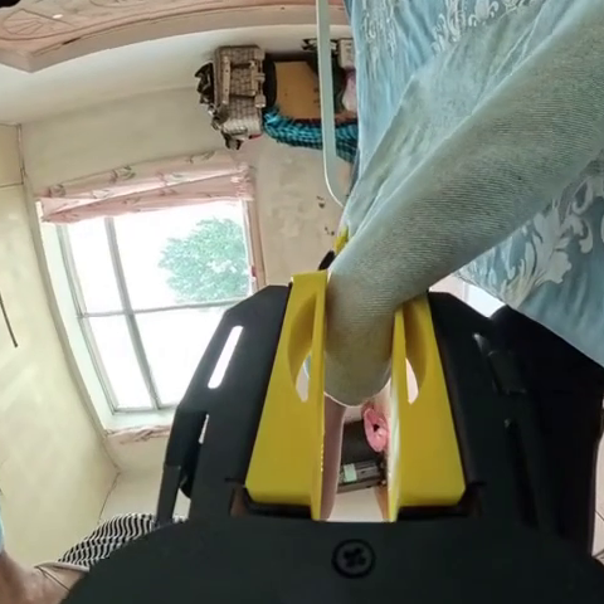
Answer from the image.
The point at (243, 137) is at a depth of 2.66 meters.
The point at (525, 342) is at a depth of 0.33 meters.
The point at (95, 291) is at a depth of 3.75 meters.
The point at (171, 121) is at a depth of 2.84 meters.
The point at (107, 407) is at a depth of 4.24 meters.
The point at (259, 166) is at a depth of 3.07 meters.
